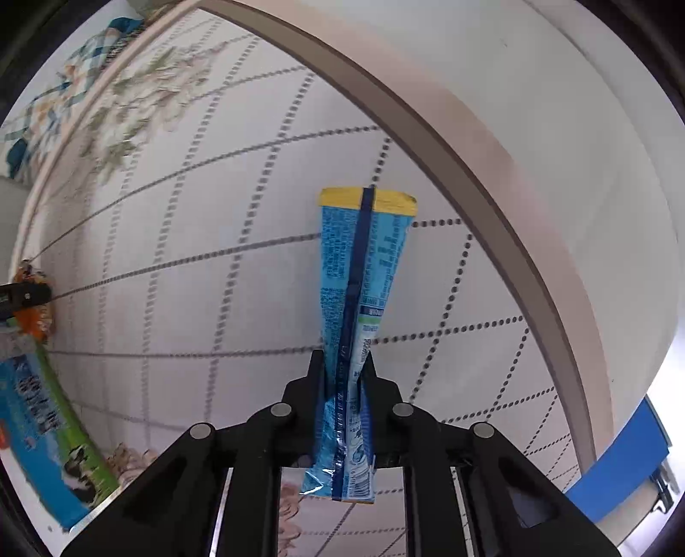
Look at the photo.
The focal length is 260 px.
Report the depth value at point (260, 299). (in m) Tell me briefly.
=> The depth is 0.140 m.
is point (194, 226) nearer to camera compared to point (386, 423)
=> nope
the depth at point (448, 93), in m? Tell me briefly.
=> I'd estimate 0.130 m.
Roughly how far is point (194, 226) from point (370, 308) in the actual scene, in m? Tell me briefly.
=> ~0.115 m
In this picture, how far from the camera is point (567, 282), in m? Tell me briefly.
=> Depth: 0.133 m.
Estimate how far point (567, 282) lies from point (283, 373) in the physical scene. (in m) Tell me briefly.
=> My estimate is 0.197 m.
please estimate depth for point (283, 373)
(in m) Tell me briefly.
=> Its depth is about 0.141 m.
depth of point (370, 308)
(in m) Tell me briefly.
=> The camera is 0.099 m from point (370, 308).
